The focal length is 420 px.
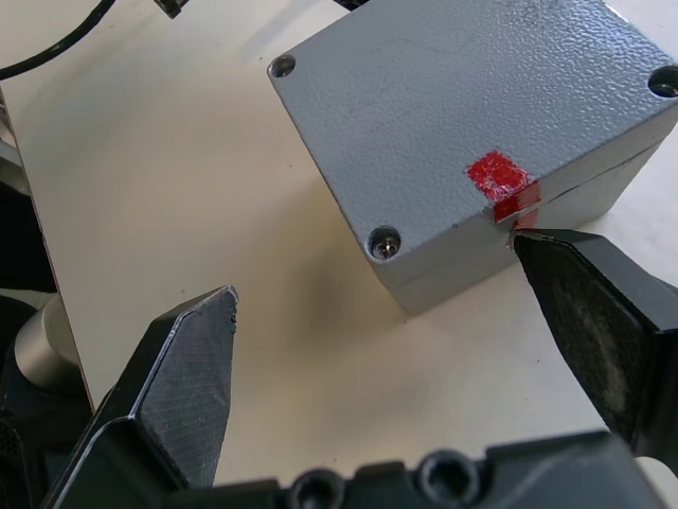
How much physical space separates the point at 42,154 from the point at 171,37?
0.279 feet

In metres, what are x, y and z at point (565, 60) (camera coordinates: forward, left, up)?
(0.094, -0.052, 0.044)

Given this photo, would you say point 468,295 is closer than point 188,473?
No

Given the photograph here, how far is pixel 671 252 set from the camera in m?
0.123

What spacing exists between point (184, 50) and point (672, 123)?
0.200m

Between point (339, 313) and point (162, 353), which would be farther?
point (339, 313)

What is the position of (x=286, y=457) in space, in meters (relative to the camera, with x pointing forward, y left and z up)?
(0.123, 0.015, -0.061)

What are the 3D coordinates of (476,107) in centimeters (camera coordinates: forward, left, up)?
(9.6, -3.2, 3.3)

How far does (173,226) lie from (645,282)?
6.04 inches

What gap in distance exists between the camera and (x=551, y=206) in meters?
0.100

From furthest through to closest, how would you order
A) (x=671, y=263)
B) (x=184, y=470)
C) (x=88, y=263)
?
(x=88, y=263), (x=671, y=263), (x=184, y=470)

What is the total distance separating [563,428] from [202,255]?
131 millimetres

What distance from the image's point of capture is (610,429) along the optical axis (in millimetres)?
71

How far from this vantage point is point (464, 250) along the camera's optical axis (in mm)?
101

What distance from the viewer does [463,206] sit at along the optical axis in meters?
0.088

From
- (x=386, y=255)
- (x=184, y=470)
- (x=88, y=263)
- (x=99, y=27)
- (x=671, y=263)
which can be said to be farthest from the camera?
(x=99, y=27)

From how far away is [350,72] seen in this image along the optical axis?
0.361ft

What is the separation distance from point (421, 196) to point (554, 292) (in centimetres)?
3.5

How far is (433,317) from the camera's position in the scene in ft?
0.431

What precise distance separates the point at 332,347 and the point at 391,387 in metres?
0.022

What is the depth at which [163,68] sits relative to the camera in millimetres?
201

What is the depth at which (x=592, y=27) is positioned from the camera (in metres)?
0.095
